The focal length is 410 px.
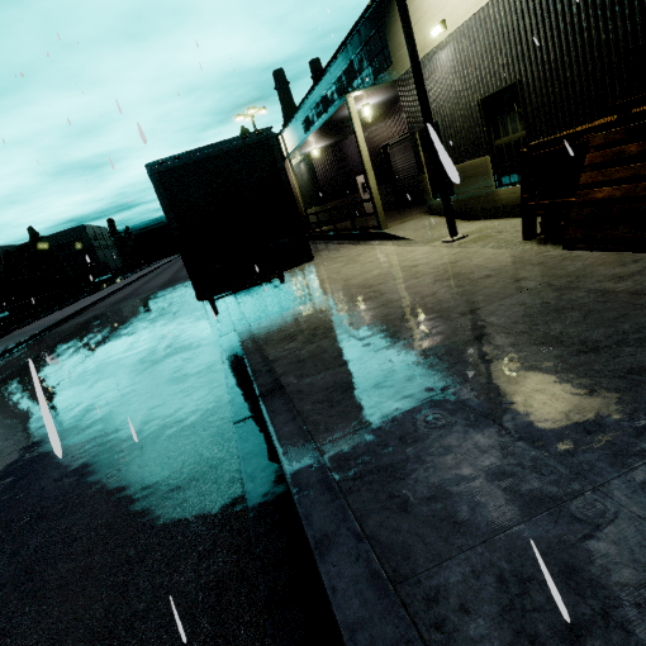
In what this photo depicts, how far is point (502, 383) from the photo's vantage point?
3.67 m

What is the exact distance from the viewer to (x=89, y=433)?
6110 millimetres

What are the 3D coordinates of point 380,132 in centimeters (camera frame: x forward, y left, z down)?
(2131, -293, -996)

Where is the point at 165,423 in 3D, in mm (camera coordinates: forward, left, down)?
(5625, 2256, 1431)

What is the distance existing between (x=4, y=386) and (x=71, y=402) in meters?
6.00

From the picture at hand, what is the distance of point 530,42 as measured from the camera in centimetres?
956

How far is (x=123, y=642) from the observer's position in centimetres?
255

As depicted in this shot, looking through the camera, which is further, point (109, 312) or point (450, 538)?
point (109, 312)

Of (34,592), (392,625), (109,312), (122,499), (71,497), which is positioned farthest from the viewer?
(109,312)

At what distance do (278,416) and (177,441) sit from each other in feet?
5.38

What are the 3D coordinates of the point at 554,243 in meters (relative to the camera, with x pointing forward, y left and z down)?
(8.26, -4.46, -1.55)

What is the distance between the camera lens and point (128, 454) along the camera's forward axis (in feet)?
16.6

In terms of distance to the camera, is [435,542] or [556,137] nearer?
[435,542]

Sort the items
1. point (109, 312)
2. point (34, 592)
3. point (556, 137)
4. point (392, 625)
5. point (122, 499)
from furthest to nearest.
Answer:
point (109, 312) → point (556, 137) → point (122, 499) → point (34, 592) → point (392, 625)

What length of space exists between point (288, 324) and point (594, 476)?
5.67 metres

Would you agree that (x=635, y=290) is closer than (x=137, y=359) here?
Yes

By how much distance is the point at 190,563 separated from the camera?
303cm

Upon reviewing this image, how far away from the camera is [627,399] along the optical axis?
3027 mm

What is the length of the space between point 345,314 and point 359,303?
56cm

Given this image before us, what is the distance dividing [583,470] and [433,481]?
33.6 inches

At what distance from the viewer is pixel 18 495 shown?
484 cm

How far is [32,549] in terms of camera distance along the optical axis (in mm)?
3734

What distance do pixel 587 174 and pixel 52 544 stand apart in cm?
875
